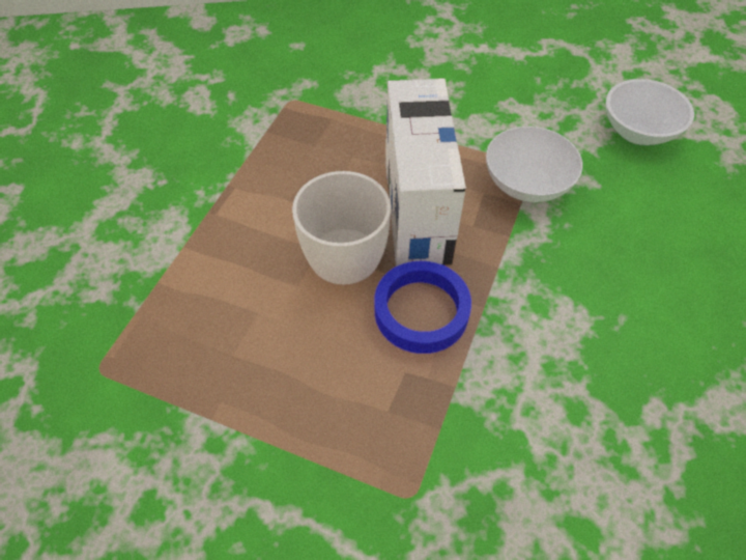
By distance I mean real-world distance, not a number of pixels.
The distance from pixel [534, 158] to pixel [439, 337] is 29.7 cm.
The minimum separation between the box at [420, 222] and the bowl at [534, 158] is 5.3 cm.
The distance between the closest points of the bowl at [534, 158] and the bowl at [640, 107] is 7.2 cm.
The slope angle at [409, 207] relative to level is 90 degrees.
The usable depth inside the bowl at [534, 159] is 3.8 cm.
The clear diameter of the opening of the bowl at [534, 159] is 11.0 cm.
